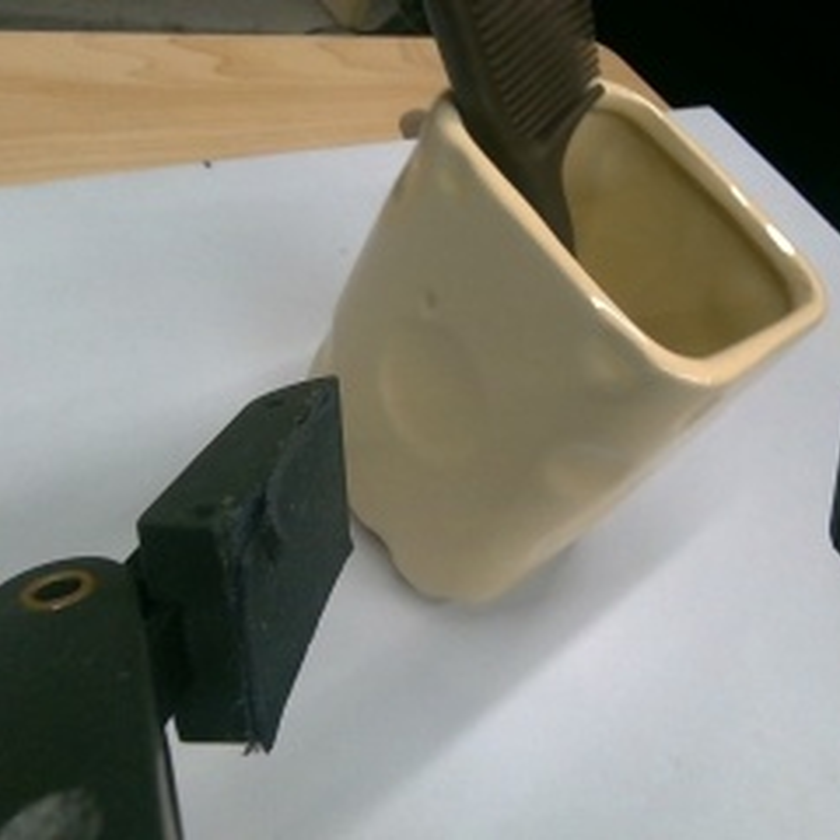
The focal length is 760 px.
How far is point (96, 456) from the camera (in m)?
0.19
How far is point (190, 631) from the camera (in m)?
0.07
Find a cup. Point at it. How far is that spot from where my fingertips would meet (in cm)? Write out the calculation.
Where the fingertips would meet: pixel (582, 433), depth ≈ 11.2 cm
Cup: pixel (533, 362), depth ≈ 14.5 cm
Ahead = object depth - fingertip depth = 14.5 - 11.2 = 3.3 cm
Right of the fingertips ≈ -0.6 cm
Down from the fingertips ≈ -1.3 cm
Distance = sqrt(ahead^2 + right^2 + down^2) = sqrt(3.3^2 + (-0.6)^2 + (-1.3)^2) = 3.6 cm
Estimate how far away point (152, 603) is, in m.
0.07
